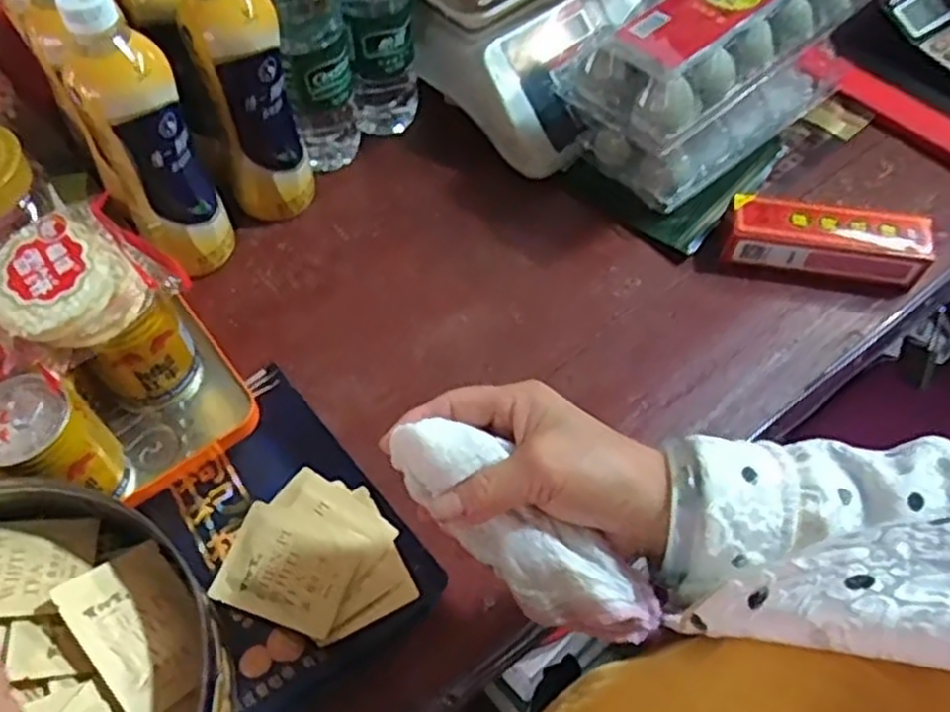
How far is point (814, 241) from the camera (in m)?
0.53
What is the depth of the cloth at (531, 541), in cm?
34.6
